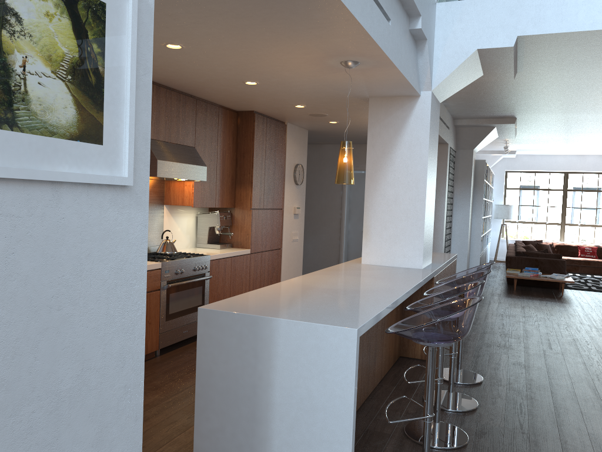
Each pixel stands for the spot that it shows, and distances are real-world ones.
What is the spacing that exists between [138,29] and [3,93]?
0.44 m

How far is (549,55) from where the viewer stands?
16.9 feet

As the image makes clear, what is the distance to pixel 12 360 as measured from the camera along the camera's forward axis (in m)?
1.02

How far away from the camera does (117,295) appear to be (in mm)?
1284

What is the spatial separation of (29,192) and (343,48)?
2859 mm

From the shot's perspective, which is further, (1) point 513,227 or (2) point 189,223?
(1) point 513,227

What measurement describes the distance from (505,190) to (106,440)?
15.1m

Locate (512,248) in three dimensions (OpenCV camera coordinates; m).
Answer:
(4.99, 0.52, 12.32)

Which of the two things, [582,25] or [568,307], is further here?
[568,307]

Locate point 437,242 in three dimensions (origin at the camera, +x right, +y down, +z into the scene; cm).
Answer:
(228, 27, 875)

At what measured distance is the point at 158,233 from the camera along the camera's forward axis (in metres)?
5.54

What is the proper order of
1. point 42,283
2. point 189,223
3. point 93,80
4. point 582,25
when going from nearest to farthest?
1. point 42,283
2. point 93,80
3. point 582,25
4. point 189,223

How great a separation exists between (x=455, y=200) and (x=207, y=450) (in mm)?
7985

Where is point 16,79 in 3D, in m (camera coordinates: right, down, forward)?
(-0.54, -0.28, 0.98)

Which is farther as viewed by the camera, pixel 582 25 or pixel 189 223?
pixel 189 223

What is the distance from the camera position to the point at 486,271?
12.8 ft

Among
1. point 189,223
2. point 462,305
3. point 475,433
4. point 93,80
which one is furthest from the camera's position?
point 189,223

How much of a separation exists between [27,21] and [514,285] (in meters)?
10.3

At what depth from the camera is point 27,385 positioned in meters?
1.06

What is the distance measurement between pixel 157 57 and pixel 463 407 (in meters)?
3.45

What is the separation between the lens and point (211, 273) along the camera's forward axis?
544cm

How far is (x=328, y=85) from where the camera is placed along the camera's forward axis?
467cm

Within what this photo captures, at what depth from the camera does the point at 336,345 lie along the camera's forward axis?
8.33ft
